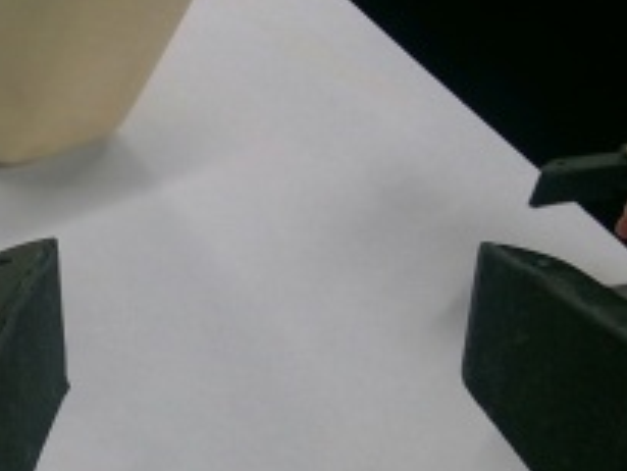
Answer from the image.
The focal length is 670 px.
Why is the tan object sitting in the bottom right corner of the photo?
The tan object is actually in the top left corner, not the bottom right.
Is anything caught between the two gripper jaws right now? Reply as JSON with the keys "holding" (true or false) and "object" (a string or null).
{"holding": false, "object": null}
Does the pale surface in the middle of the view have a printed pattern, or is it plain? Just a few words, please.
Plain, with soft shadows
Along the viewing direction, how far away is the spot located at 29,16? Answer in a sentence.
Measured from the camera, the spot located at 29,16 is 19.0 cm away.
